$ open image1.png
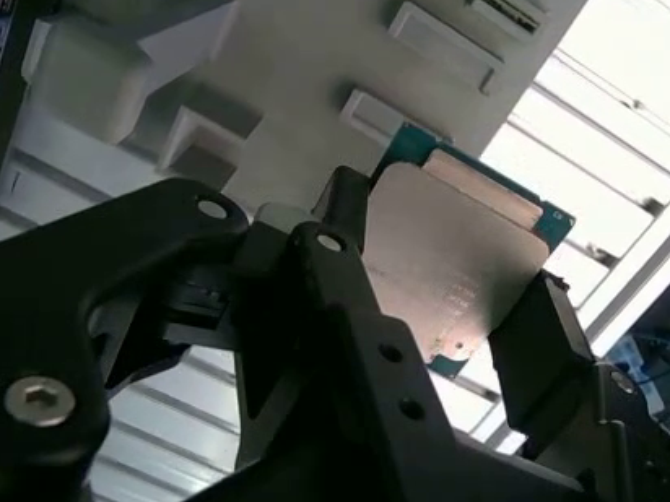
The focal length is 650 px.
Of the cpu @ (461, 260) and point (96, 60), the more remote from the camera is point (96, 60).
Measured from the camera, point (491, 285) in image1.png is 144 millimeters away.
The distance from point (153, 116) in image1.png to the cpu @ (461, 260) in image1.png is 252 millimeters.
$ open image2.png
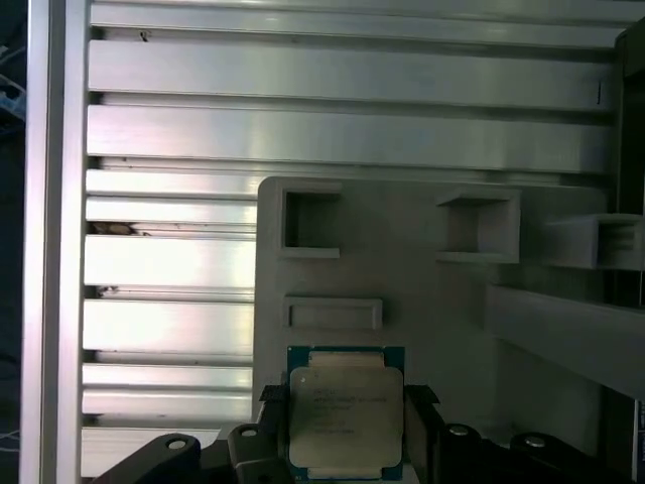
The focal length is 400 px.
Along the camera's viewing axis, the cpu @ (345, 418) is 142 millimeters out.
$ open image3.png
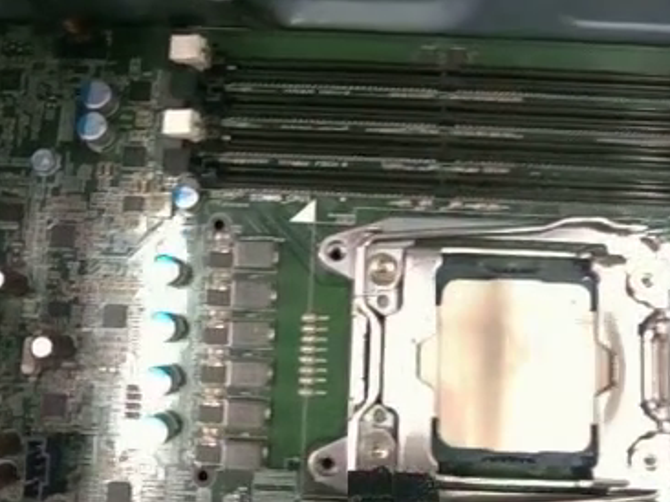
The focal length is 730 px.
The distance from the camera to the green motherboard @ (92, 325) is 199 millimeters.
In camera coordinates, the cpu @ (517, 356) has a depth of 187 millimeters.
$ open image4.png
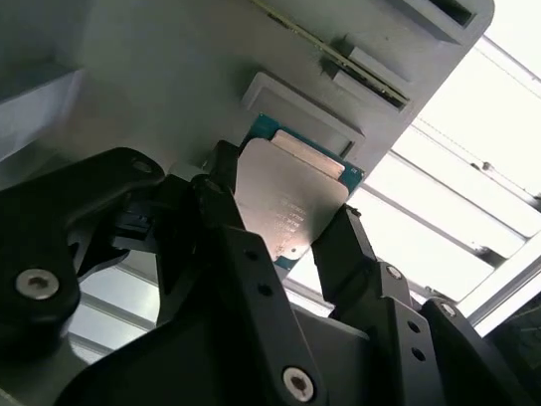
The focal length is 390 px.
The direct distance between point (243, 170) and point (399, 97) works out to 72 millimeters.
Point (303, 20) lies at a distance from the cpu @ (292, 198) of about 80 millimeters.
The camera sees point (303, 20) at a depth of 168 millimeters.
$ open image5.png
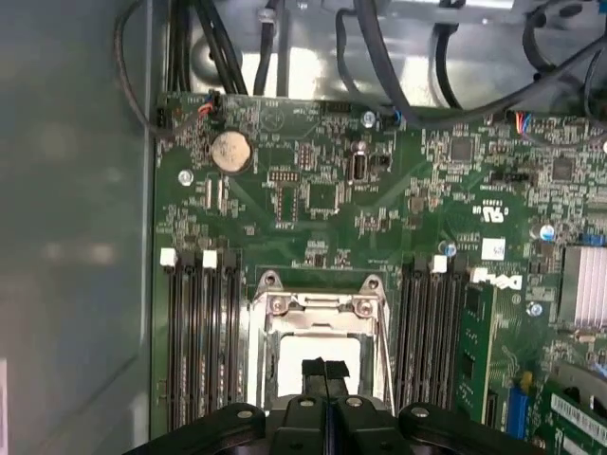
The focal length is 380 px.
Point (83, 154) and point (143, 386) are 131 millimeters apart.
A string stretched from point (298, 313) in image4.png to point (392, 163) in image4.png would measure 141 millimeters.
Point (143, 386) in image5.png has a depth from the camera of 202 millimeters.
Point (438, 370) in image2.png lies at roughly 244 millimeters from the camera.
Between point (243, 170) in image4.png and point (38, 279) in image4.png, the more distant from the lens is point (243, 170) in image4.png.
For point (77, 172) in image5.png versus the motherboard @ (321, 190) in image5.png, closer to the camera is point (77, 172) in image5.png.
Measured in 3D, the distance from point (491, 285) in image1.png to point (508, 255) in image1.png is 8 millimeters.
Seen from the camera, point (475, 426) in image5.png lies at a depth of 100 millimeters.
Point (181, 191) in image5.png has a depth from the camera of 200 millimeters.
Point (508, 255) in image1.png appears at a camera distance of 140 millimeters.
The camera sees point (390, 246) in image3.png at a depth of 196 millimeters.
